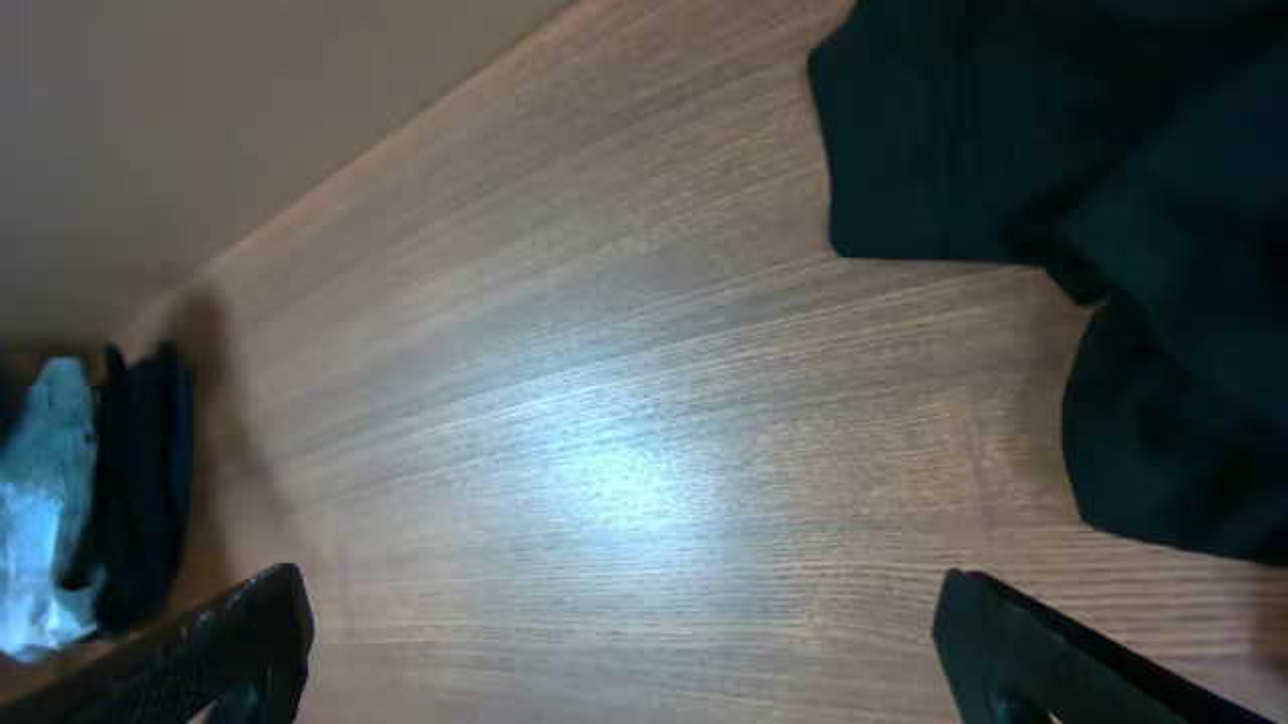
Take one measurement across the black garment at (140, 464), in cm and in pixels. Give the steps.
Real span ~ 29.1 cm
Edge pixels: (110, 632), (163, 343)
Span in pixels = sqrt((163 - 110)**2 + (632 - 343)**2) = 294 px
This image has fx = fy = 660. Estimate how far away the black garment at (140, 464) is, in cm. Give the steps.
Depth = focal length * real span / span in pixels = 660 * 29.1 / 294 = 65.3 cm
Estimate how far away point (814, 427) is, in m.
0.293
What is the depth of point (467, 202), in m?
0.450
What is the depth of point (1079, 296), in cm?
23.7
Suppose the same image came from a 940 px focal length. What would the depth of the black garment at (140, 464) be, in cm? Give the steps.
Depth = focal length * real span / span in pixels = 940 * 29.1 / 294 = 93.0 cm
